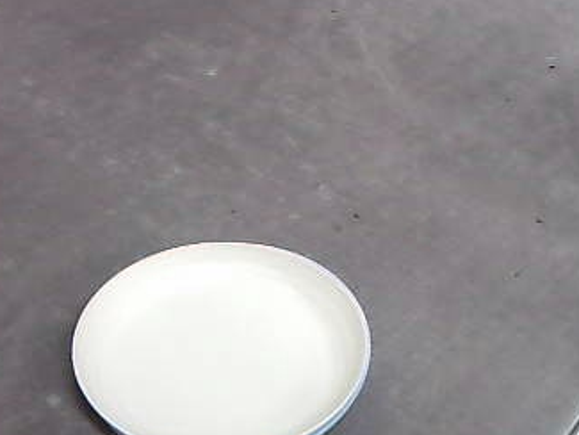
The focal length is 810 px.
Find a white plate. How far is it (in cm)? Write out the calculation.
Pixel: (221, 352)
Endpoints: (72, 354), (369, 354)
Span in the image = 369 − 72 = 297 px
Real span ≈ 20.8 cm
Depth = focal length × real span ÷ span in the image = 810 × 20.8 ÷ 297 = 56.7 cm
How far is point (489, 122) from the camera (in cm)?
82.1
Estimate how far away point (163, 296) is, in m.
0.62
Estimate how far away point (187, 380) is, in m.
0.58
